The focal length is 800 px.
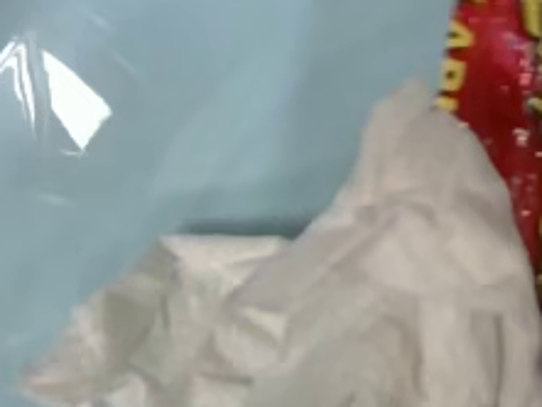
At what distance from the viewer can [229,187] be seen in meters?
0.10

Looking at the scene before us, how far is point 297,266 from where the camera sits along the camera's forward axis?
9.3 centimetres

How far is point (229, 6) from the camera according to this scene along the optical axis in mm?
89

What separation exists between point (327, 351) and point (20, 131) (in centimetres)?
4.1

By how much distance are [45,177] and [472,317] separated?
0.05 m

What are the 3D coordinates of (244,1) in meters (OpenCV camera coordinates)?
(-0.003, -0.022, 0.089)

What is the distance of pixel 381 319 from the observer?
86mm

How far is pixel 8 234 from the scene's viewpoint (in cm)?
9.9

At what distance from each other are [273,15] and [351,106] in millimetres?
14

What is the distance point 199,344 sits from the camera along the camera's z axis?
99 mm

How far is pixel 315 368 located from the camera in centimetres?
8.9

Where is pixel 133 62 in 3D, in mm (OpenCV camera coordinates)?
(-14, -15, 92)

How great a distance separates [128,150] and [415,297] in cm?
3.7

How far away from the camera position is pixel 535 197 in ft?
0.30

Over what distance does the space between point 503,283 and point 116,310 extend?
0.04 m

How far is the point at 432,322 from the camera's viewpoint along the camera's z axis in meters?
0.08

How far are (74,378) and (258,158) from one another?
0.109ft

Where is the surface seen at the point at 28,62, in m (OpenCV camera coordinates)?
(-0.024, -0.015, 0.091)
